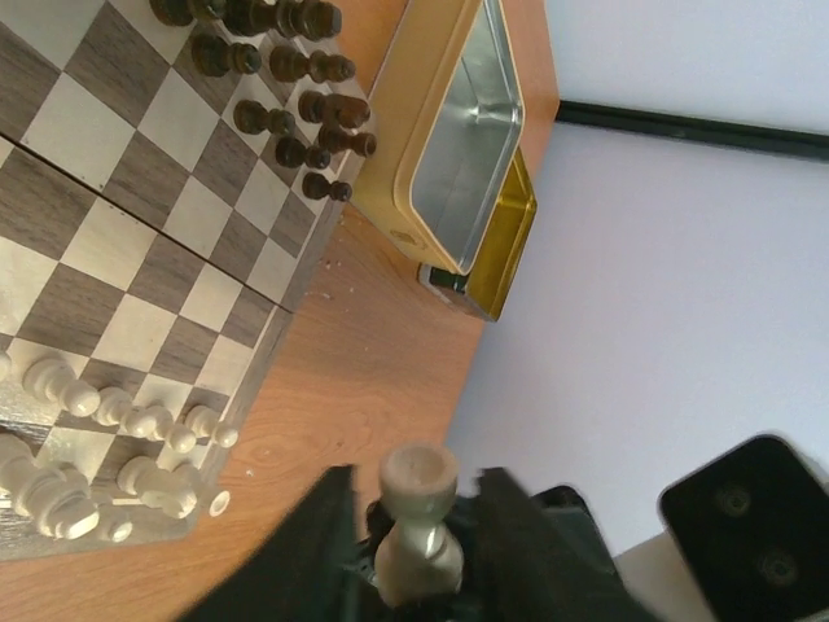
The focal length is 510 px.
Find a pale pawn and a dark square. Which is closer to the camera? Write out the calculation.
Pale pawn: at (202, 420), depth ≈ 26.0 cm
Dark square: at (113, 64), depth ≈ 17.9 cm
Compare the depths: 17.9 < 26.0
Closer: dark square
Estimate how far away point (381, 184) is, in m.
0.347
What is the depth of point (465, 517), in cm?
10.6
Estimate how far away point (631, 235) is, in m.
0.829
